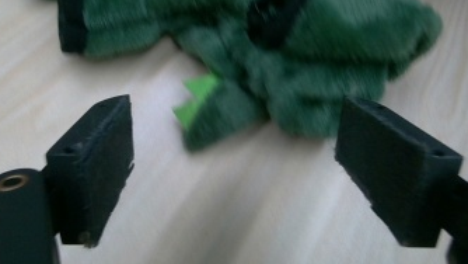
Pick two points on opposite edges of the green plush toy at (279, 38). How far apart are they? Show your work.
True size: about 17.5 cm
Opposite edges: (60, 38), (435, 38)
Size in the image = 435 - 60 = 375 px
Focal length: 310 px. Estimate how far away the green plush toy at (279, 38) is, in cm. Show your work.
Depth = focal length * true size / size in the image = 310 * 17.5 / 375 = 14.5 cm
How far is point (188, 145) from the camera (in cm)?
15.3
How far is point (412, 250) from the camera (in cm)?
13.4
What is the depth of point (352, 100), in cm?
9.1
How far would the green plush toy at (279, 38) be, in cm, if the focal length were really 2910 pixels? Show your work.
Depth = focal length * true size / size in the image = 2910 * 17.5 / 375 = 135.8 cm
